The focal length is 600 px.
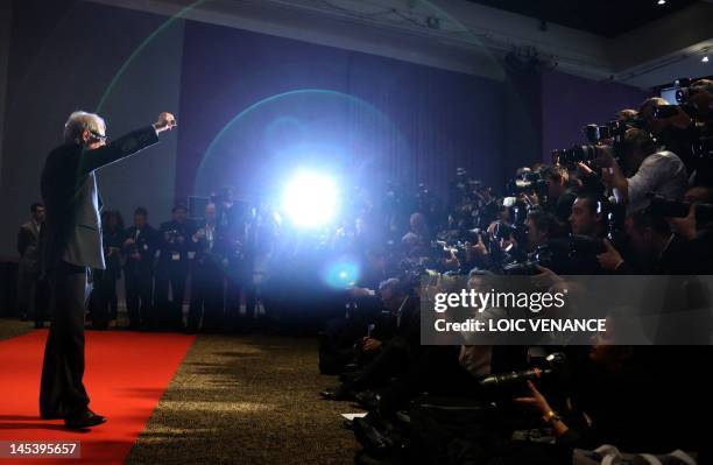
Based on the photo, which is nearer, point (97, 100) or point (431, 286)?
point (431, 286)

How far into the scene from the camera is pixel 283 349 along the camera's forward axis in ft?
19.5

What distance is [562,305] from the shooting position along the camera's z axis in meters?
2.40

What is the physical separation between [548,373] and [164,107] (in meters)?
7.65

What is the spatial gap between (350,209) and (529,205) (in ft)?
12.2

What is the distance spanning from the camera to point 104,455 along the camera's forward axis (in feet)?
7.67

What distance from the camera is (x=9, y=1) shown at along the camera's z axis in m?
7.96

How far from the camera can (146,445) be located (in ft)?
8.22

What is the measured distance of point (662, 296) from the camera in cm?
193

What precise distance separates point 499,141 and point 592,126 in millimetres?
7799

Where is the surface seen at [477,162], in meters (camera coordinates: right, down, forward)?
(2.08, -1.20, 10.41)

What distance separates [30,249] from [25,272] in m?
0.32

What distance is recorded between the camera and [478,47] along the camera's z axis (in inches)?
382

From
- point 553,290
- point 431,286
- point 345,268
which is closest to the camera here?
point 553,290

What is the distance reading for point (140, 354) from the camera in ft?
16.6

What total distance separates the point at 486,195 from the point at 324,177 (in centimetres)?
409

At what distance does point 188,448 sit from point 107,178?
21.6 ft

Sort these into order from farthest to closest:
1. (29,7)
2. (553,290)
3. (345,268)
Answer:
(29,7)
(345,268)
(553,290)

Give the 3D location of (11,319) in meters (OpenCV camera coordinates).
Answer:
(-4.18, 1.06, 7.31)

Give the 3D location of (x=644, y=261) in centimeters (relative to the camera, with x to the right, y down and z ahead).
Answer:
(101, 10, 212)

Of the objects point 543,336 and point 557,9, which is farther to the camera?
point 557,9

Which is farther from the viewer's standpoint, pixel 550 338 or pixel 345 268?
pixel 345 268

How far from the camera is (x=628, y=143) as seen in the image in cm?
279
